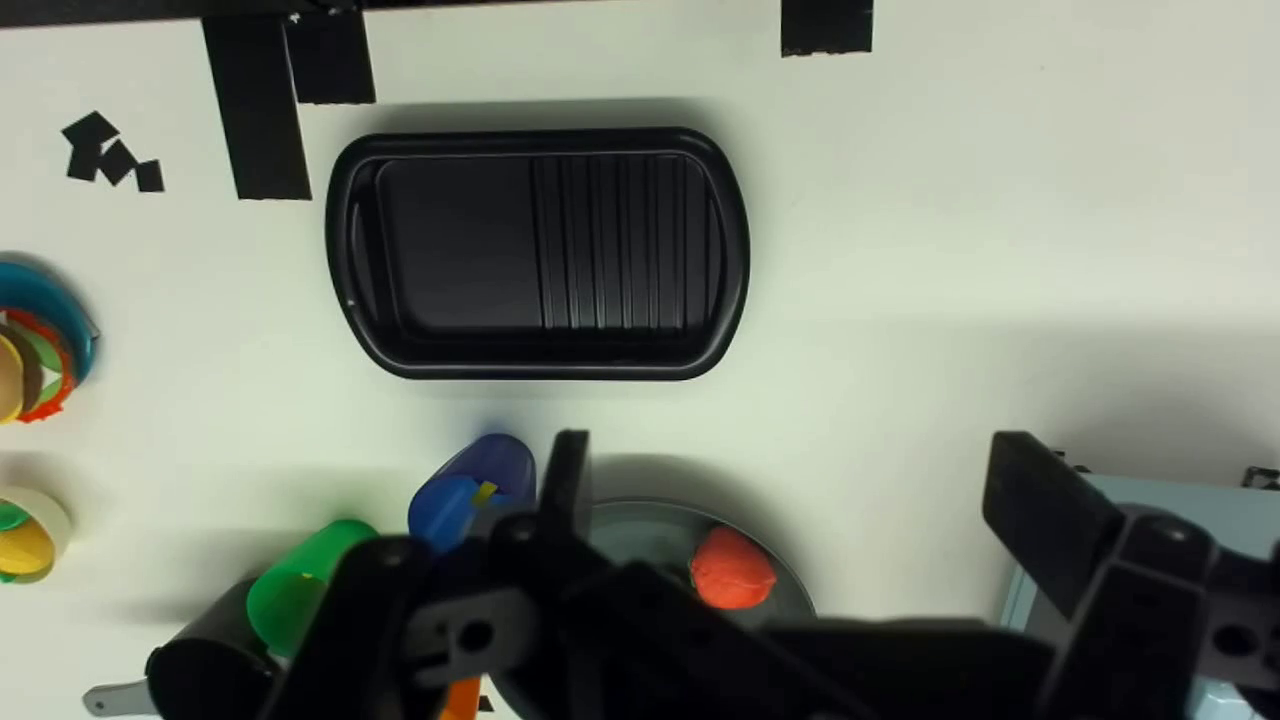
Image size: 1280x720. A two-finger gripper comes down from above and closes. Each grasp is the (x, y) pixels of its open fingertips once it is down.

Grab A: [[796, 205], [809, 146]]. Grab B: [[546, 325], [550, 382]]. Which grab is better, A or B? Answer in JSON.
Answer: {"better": "B", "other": "misses"}

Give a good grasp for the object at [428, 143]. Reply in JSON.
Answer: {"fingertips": [[546, 319], [560, 387]]}

